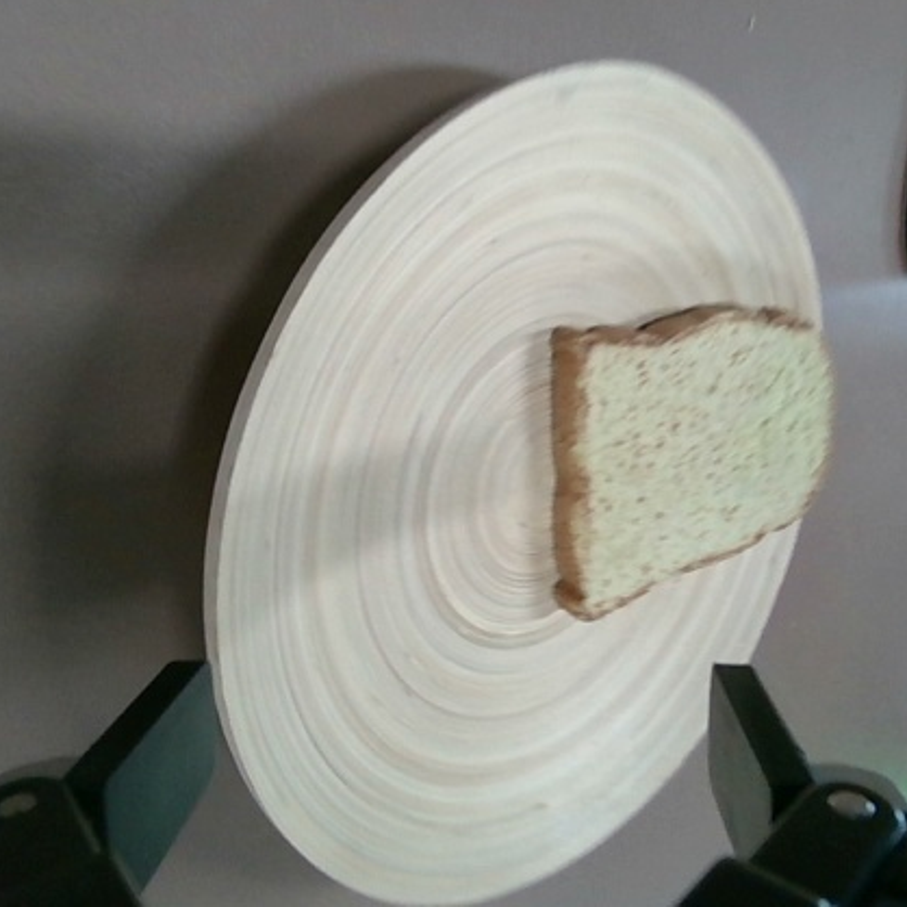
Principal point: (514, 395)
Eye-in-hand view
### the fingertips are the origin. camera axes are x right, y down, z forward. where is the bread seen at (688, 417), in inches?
(3.2, -2.1, 7.1)

